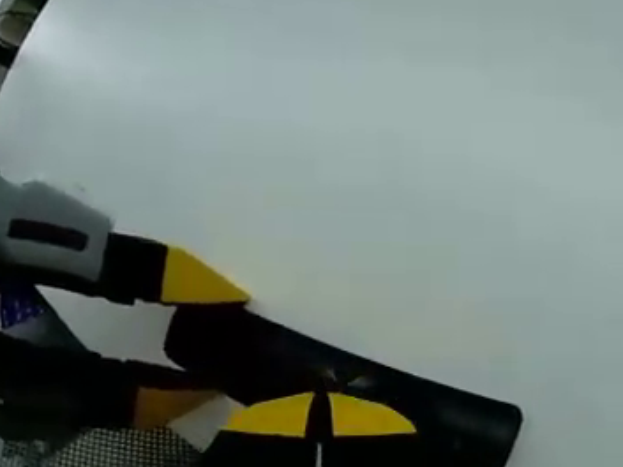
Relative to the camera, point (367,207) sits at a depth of 15.0 centimeters.
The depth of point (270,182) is 17.2 centimeters.
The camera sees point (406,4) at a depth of 15.7 centimeters.
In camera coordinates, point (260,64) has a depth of 18.8 centimeters.
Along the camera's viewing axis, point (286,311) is 15.8 centimeters out.
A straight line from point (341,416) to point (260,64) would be 17.5 centimeters long.
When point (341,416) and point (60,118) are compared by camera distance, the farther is point (60,118).
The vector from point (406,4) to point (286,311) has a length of 15.9 centimeters.
